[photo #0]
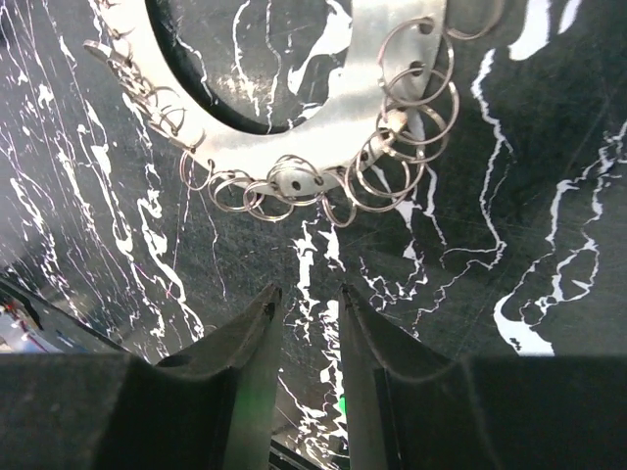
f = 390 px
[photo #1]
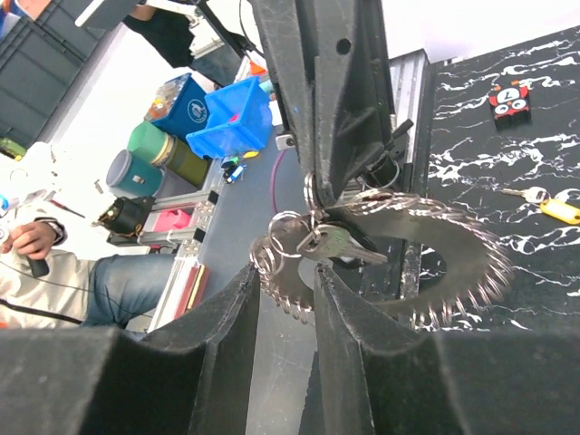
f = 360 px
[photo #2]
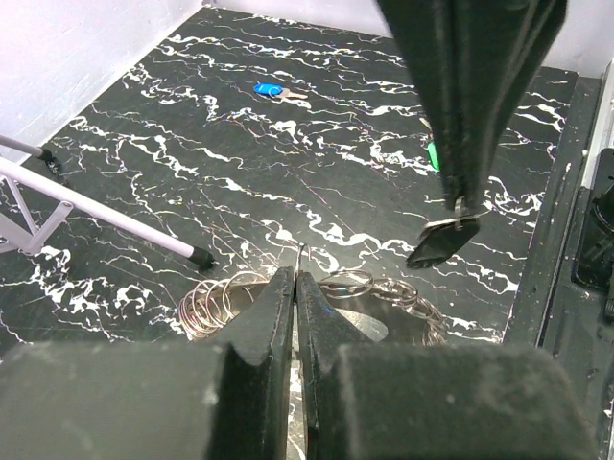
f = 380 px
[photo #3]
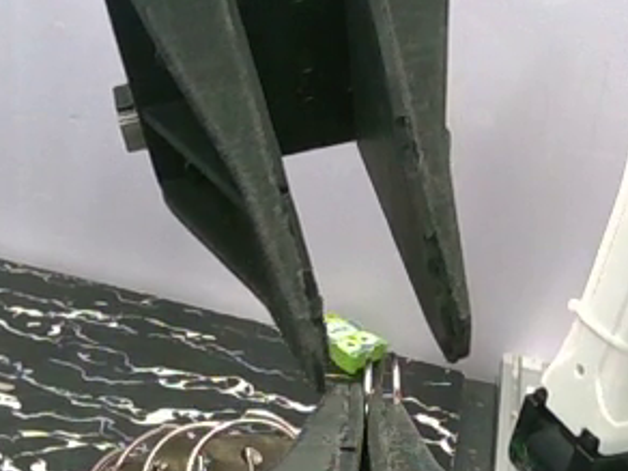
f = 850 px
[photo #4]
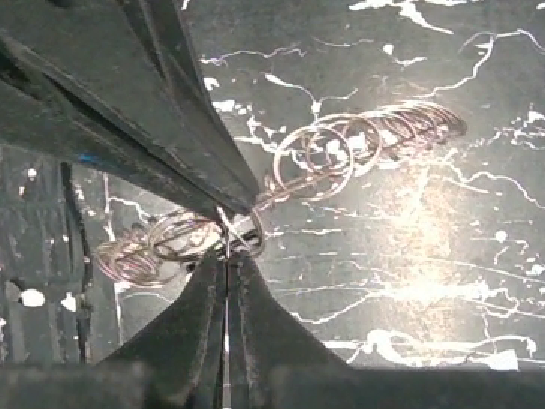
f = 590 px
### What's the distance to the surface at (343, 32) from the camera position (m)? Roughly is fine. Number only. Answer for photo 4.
0.38

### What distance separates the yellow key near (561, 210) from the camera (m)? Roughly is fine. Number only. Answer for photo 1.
0.45

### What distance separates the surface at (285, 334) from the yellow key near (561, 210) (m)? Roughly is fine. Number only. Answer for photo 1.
0.44

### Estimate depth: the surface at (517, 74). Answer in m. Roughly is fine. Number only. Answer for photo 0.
0.10

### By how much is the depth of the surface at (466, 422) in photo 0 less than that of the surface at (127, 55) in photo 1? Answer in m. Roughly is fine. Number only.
2.21

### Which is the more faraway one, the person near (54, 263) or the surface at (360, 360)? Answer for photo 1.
person near (54, 263)

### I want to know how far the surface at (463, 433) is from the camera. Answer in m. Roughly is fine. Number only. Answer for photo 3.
0.72

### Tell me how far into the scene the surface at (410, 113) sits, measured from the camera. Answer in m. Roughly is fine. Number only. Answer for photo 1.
0.68

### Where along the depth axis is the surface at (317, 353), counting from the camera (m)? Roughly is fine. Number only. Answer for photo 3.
0.16

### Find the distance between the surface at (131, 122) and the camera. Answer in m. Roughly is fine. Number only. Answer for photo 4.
0.12

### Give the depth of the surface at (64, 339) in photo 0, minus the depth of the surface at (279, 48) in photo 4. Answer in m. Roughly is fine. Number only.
0.18

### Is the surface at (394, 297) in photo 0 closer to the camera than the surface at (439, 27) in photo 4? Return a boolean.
True

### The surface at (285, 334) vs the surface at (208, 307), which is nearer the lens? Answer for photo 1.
surface at (208, 307)

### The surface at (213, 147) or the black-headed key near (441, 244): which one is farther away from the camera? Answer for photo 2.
surface at (213, 147)

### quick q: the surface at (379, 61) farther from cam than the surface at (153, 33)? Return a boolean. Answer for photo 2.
False

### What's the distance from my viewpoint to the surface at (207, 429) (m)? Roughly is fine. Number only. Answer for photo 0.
0.06

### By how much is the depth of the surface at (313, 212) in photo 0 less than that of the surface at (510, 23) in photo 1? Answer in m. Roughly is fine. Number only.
0.45

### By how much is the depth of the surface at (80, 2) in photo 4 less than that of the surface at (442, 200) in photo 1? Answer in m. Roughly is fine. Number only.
0.46

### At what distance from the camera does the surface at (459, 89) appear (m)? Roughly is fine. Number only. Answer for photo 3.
0.74

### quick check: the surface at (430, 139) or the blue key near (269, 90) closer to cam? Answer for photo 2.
surface at (430, 139)

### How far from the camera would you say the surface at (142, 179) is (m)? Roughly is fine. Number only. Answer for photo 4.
0.13

